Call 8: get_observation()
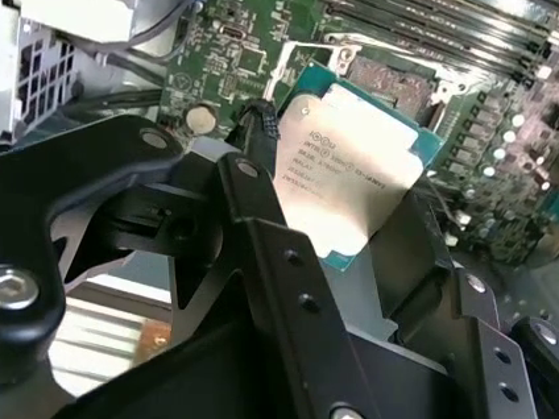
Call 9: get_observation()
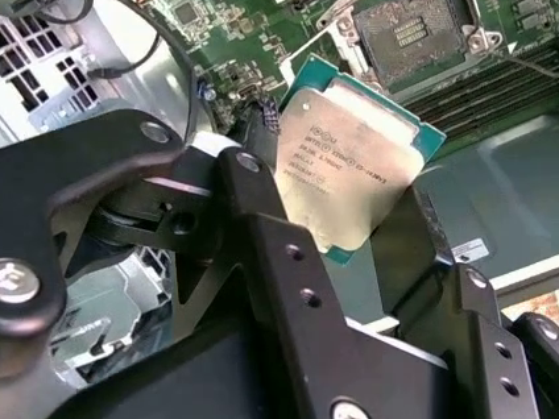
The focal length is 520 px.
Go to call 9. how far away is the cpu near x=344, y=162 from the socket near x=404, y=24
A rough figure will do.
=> Roughly 21 cm.
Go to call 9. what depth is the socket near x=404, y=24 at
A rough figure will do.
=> 32 cm from the camera.
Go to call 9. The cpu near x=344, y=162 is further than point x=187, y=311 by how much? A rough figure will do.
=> I'd say 5 cm.
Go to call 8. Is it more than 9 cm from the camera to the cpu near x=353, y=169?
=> Yes
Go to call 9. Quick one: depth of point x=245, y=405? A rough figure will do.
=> Point x=245, y=405 sits about 7 cm away.
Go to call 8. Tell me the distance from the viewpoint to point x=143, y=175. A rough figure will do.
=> Approximately 10 cm.
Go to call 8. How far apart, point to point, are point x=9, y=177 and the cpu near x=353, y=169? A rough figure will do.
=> Close to 9 cm.
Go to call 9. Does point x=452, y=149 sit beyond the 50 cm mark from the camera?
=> No
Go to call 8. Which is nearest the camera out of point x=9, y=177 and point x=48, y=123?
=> Point x=9, y=177 sits closer.
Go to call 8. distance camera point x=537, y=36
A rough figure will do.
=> Somewhere near 33 cm.
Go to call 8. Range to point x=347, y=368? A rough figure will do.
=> That's 7 cm.
